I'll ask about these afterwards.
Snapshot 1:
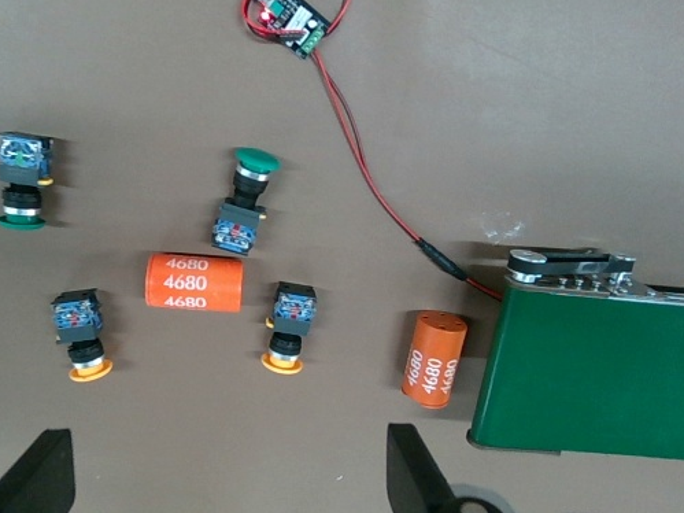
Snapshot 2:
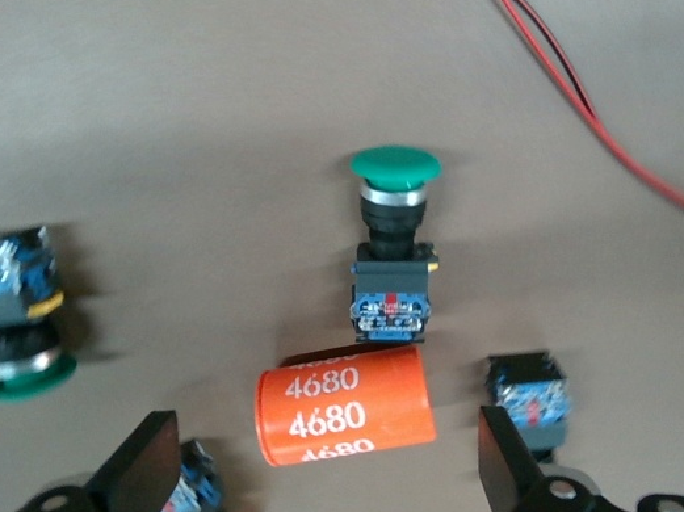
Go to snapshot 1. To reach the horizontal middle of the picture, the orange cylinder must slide right.
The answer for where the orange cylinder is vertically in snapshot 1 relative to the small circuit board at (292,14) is down.
